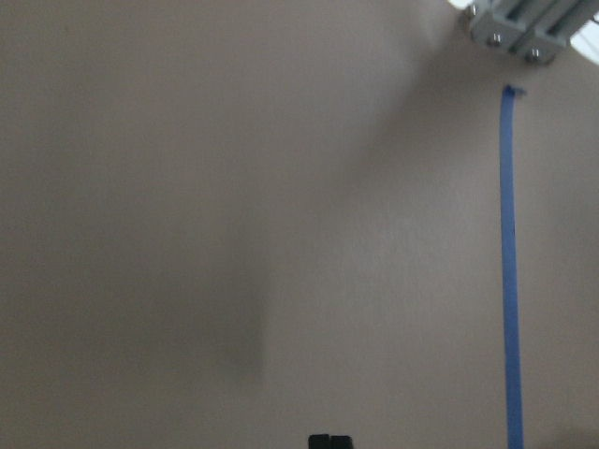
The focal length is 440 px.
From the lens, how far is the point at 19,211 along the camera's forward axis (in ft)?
0.675

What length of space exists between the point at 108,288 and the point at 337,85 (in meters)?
0.178

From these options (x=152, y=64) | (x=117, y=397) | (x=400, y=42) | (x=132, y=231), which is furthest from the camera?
(x=400, y=42)

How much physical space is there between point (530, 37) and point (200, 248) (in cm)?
26.4

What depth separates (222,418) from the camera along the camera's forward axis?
19.7 cm

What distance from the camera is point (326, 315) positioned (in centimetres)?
22.5

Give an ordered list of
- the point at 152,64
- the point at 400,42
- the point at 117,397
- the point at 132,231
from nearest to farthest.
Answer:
the point at 117,397
the point at 132,231
the point at 152,64
the point at 400,42

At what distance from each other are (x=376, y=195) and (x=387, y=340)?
0.082 metres

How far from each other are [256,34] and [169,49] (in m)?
0.055

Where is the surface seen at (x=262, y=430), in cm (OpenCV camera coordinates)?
(-1.7, 9.3, 19.9)

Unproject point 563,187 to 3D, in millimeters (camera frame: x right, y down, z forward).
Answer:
(179, -27, 294)

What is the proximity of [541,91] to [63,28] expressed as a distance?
1.040 feet

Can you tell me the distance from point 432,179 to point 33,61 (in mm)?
235

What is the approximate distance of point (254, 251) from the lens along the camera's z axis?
227mm

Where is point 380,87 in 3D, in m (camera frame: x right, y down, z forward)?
(0.052, -0.091, 0.282)

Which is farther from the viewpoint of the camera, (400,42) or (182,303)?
(400,42)

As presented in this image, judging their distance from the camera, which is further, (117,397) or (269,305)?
(269,305)

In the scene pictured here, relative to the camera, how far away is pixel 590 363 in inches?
10.01

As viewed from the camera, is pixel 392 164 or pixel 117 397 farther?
pixel 392 164

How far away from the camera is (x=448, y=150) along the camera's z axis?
0.919ft

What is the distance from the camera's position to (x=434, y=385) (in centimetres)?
22.6

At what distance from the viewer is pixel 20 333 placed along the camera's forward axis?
19.0 cm

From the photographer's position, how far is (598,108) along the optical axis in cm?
32.7
